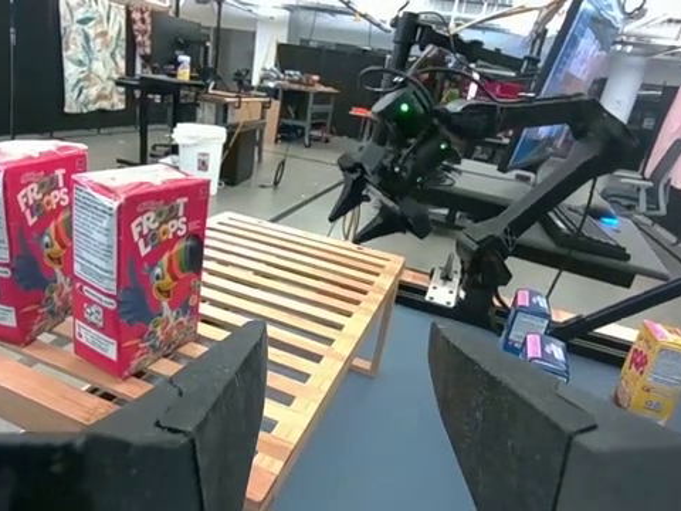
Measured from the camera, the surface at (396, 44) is 47in away.
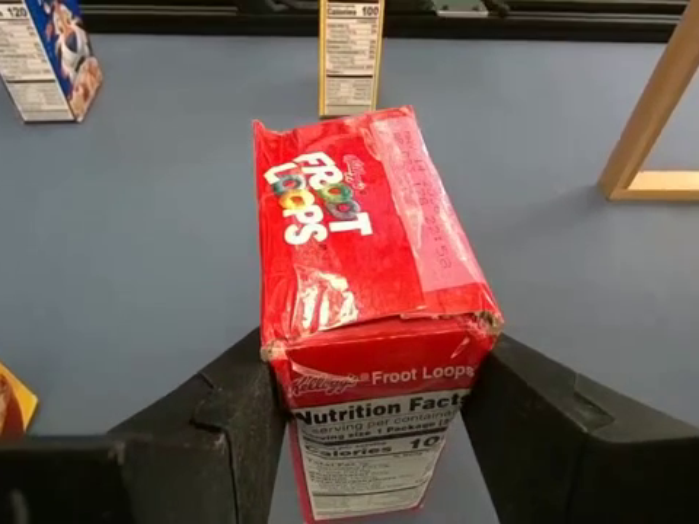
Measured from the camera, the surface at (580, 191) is 13in away.
